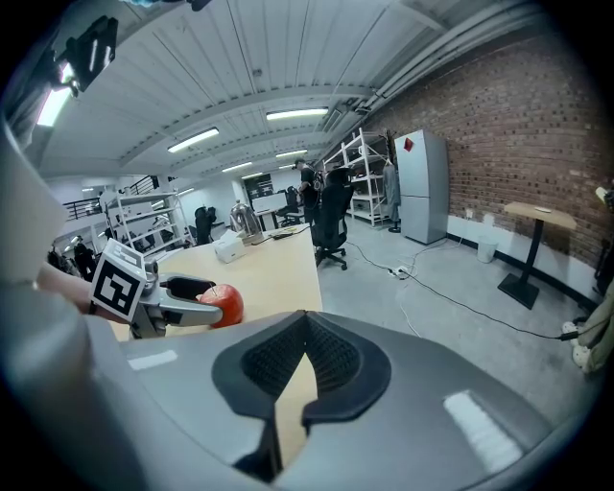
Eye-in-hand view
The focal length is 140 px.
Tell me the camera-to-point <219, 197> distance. It's roughly 15.6 feet from the lens.
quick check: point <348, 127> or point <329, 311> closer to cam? Looks like point <329, 311>.
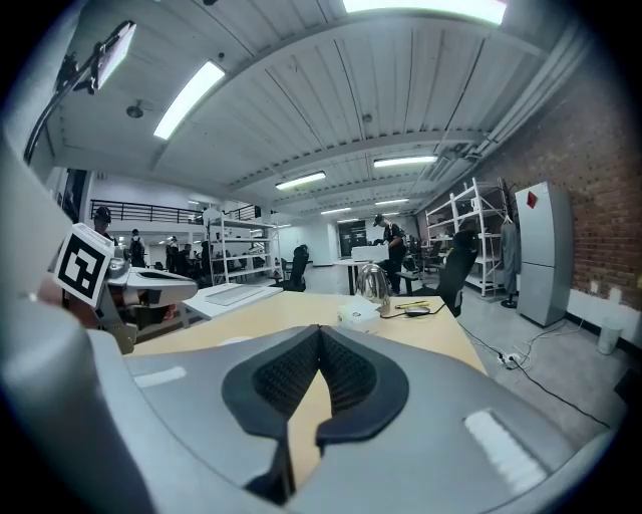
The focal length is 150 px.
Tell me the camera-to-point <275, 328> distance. It's roughly 1.8 feet from the lens.
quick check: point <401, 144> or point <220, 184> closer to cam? Looks like point <401, 144>.
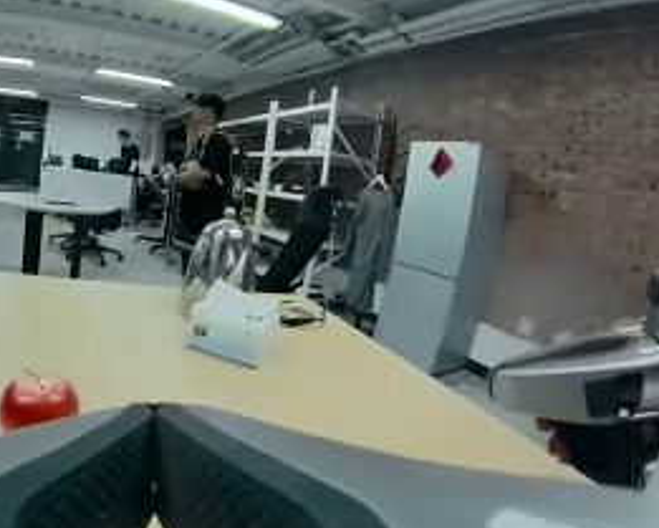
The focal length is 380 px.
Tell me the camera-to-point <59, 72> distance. It's roughly 12.0 feet from the lens.
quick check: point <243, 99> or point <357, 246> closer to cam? Looks like point <357, 246>.
